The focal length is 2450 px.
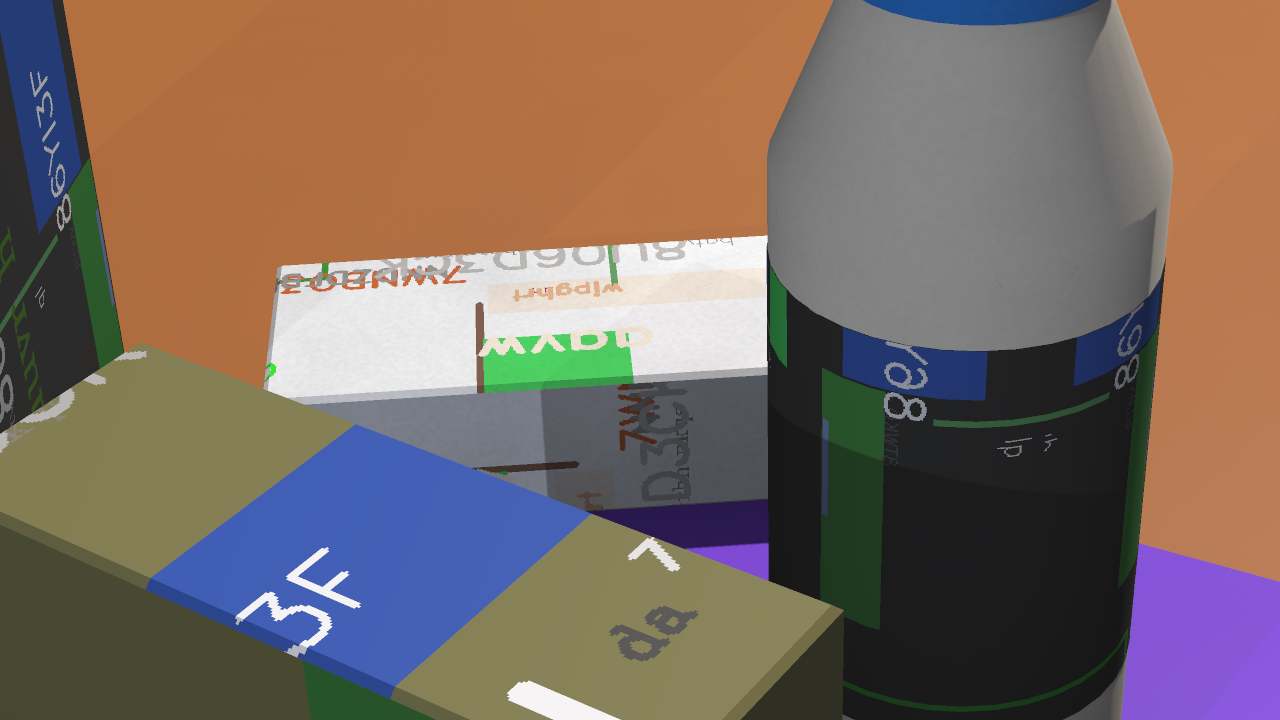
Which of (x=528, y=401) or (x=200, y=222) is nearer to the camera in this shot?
(x=528, y=401)

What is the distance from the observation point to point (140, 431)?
24.0 centimetres

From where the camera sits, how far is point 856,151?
25.6 cm

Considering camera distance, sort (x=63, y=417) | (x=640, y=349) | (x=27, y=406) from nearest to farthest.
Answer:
1. (x=63, y=417)
2. (x=27, y=406)
3. (x=640, y=349)

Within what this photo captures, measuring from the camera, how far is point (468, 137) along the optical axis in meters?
0.454

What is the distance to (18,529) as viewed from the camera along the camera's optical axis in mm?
228

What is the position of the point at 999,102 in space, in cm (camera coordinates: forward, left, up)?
(24.9, -3.7, 2.6)

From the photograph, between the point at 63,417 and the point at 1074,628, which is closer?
the point at 63,417

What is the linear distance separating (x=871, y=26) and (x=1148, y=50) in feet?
0.773

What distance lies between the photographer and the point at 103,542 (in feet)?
0.739

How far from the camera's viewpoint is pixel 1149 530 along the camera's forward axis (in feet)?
1.136

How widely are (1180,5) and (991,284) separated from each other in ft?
0.843

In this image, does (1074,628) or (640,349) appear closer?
(1074,628)

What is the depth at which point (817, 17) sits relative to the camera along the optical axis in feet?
1.619

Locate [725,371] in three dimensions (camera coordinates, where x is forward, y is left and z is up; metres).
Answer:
(0.342, -0.012, -0.002)

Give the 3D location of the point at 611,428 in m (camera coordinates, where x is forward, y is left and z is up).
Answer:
(0.345, 0.004, -0.010)

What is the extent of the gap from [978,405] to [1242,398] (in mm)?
124

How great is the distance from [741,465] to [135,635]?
0.458ft

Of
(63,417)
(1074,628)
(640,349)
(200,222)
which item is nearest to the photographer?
(63,417)

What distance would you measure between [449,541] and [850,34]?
0.072 m

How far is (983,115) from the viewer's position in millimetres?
250

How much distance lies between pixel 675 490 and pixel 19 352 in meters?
0.094

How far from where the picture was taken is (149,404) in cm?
24.4
